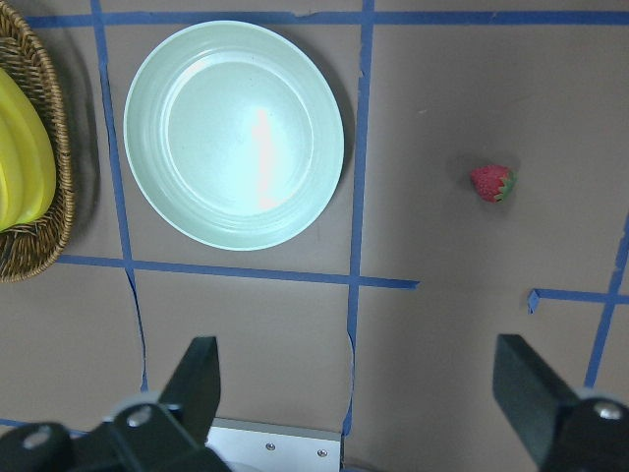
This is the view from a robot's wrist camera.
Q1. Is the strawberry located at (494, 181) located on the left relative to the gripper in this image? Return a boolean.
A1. false

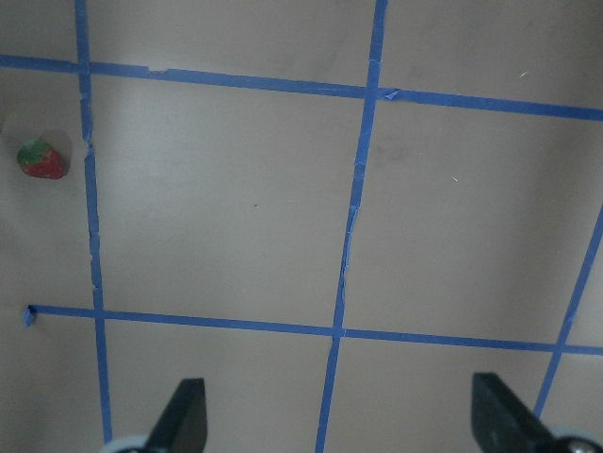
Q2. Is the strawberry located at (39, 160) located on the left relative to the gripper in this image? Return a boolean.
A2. true

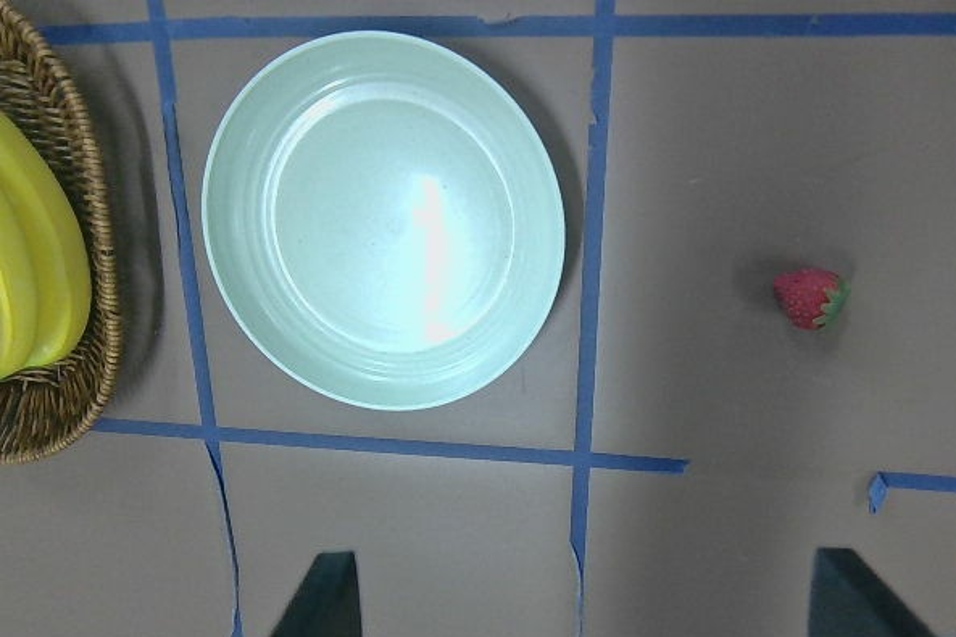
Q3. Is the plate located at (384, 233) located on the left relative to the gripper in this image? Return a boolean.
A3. true

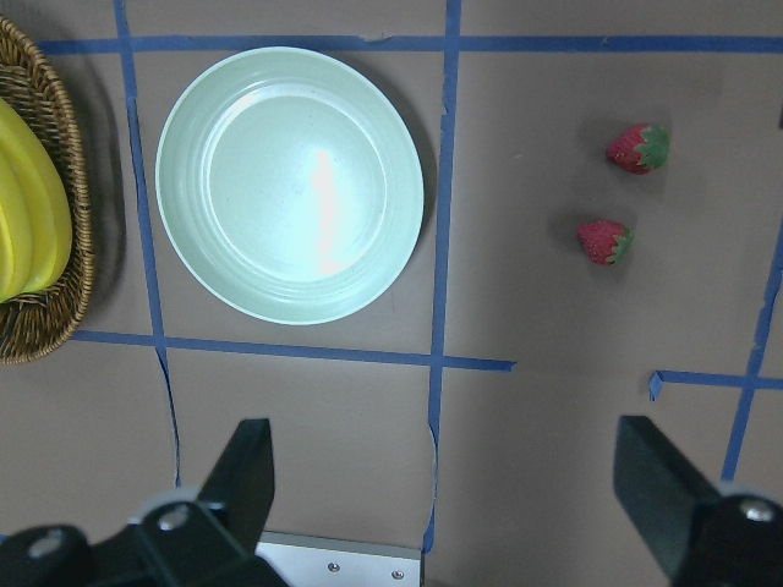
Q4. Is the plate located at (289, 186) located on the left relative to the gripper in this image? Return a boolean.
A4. true

